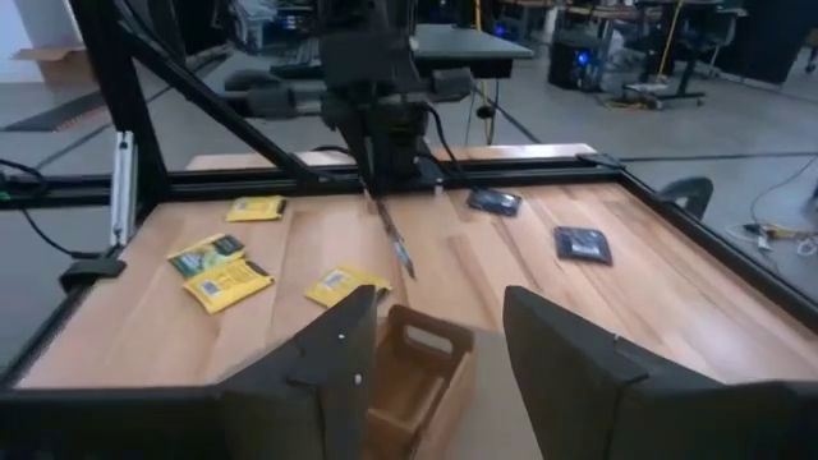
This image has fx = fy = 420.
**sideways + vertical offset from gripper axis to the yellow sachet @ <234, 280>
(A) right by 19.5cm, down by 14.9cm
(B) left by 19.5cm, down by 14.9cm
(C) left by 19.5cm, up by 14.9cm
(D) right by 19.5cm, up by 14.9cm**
B

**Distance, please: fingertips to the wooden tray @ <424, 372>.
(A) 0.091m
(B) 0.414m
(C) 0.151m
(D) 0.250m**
D

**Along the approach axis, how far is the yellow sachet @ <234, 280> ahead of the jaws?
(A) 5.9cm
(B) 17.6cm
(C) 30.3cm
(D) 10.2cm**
C

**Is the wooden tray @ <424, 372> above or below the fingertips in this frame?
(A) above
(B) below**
B

